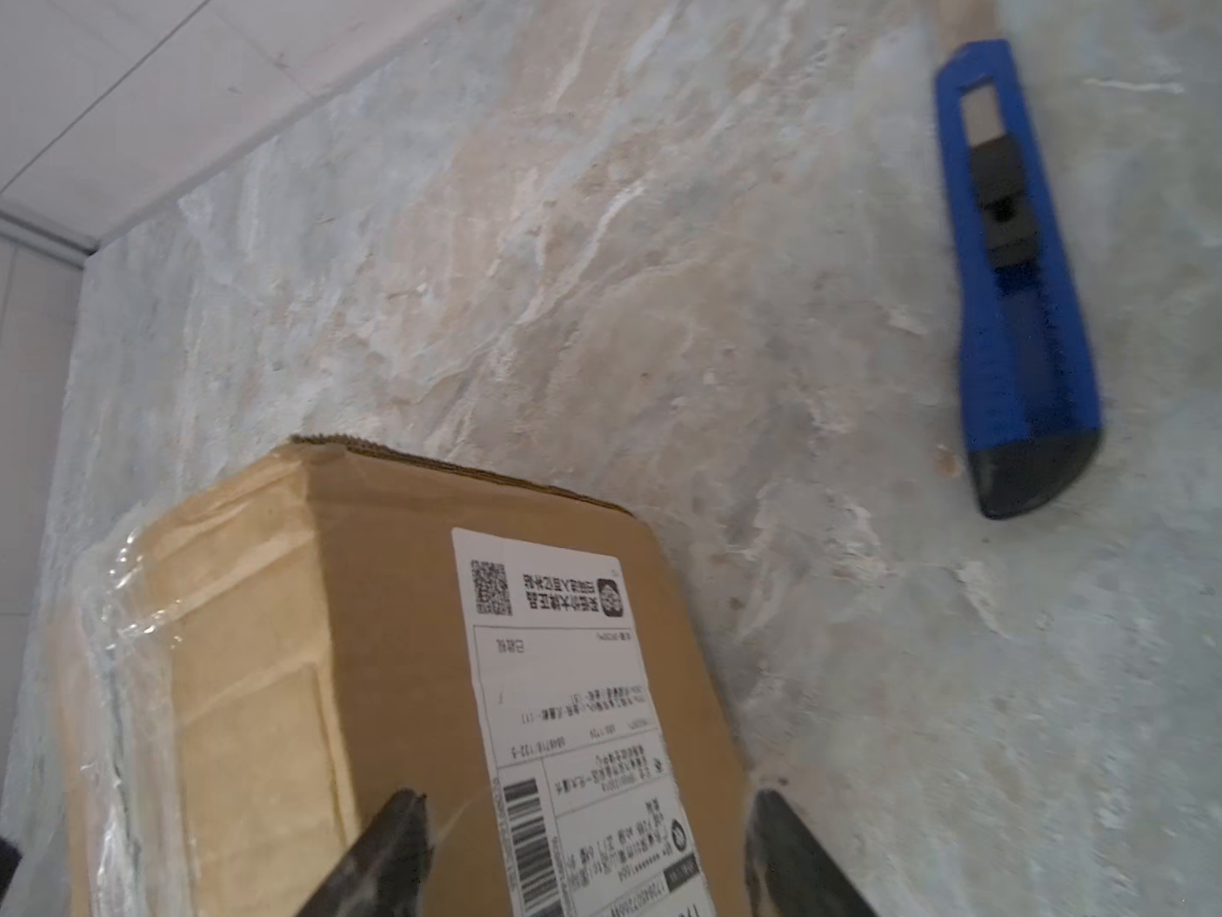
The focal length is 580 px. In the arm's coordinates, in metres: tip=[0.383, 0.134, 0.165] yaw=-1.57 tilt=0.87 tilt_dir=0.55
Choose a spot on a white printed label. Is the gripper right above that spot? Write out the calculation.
White printed label: at (612, 905)
Spot straight below the gripper: (777, 725)
Offset right in the image ≈ -0.020 m
Offset up in the image ≈ -0.029 m
Image right, in the arm's axes = (cos(yaw), sin(yaw)) = (cos(-1.57), sin(-1.57)) = (0.001, -1.000)
Image up, in the arm's axes = (-sin(yaw), cos(yaw)) = (1.000, 0.001)
Move = offset right * image right + offset up * image up = -0.020 * (0.001, -1.000) + (-0.029) * (1.000, 0.001) = (-0.029, 0.020) m
Target = tip + move = (0.383, 0.134) + (-0.029, 0.020) = (0.354, 0.154) m
Length of the move = sqrt((-0.029)^2 + 0.020^2) = 0.035 m
Lined up (within 0.02 m)? 0.035 >= 0.02, so no
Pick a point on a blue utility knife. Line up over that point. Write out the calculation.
Blue utility knife: at (1024, 354)
Spot straight below the gripper: (777, 725)
Offset right in the image ≈ 0.089 m
Offset up in the image ≈ 0.110 m
Image right, in the arm's axes = (cos(yaw), sin(yaw)) = (cos(-1.57), sin(-1.57)) = (0.001, -1.000)
Image up, in the arm's axes = (-sin(yaw), cos(yaw)) = (1.000, 0.001)
Move = offset right * image right + offset up * image up = 0.089 * (0.001, -1.000) + 0.110 * (1.000, 0.001) = (0.110, -0.089) m
Target = tip + move = (0.383, 0.134) + (0.110, -0.089) = (0.493, 0.045) m
Length of the move = sqrt(0.110^2 + (-0.089)^2) = 0.141 m
Lined up already (within 0.02 m)? 0.141 >= 0.02, so no
